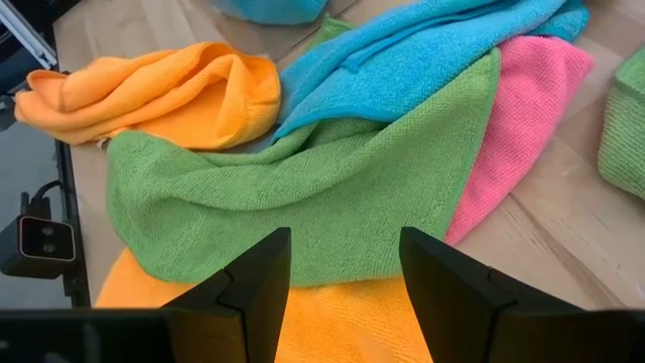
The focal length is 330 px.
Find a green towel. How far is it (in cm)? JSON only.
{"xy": [621, 155], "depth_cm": 17.6}
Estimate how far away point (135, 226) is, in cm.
25.5
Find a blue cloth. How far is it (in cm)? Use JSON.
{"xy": [373, 72], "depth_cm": 20.9}
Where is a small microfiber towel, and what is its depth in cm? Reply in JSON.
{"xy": [353, 180], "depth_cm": 21.3}
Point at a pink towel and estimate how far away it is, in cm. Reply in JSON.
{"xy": [547, 67], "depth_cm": 18.9}
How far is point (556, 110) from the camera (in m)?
0.190
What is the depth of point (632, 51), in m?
0.212
